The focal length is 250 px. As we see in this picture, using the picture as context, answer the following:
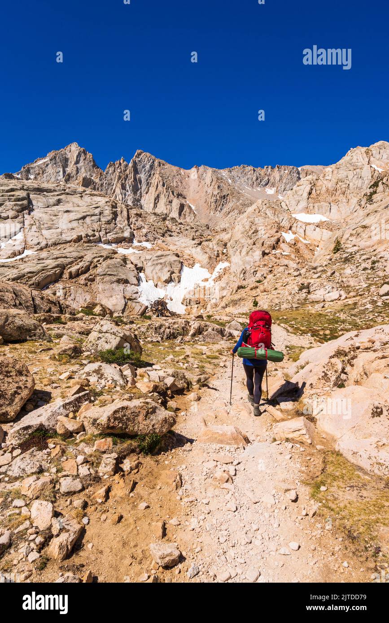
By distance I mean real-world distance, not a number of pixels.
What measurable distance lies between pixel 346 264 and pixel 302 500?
143ft

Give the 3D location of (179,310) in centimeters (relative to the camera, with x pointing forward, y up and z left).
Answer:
(5866, 16, 352)

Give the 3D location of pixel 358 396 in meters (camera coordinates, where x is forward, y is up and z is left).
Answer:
(6.85, -2.30, -4.42)

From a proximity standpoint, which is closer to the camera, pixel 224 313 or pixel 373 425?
pixel 373 425

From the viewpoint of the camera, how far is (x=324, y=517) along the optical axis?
4.41 meters

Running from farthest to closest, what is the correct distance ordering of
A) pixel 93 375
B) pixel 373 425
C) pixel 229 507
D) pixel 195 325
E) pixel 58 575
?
pixel 195 325, pixel 93 375, pixel 373 425, pixel 229 507, pixel 58 575

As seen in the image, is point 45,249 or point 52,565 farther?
point 45,249

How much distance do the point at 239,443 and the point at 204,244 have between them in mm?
73878

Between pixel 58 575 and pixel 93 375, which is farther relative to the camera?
pixel 93 375

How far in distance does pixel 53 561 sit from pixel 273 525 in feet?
11.5

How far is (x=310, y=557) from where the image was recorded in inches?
151

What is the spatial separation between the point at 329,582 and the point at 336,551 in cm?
43

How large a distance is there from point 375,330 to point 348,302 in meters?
23.5

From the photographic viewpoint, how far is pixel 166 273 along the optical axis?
2589 inches

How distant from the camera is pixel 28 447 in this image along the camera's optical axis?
18.0 feet

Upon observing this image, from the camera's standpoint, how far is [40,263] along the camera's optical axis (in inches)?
2402

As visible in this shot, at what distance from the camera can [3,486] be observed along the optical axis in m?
4.63

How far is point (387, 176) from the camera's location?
63.1 meters

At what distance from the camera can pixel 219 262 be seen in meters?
71.1

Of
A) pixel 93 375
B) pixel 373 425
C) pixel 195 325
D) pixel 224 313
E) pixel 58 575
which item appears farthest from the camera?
pixel 224 313

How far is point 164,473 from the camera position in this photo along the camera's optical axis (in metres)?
5.65

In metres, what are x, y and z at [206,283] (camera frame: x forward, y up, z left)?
(65.38, 7.21, -3.11)

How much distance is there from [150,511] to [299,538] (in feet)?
8.47
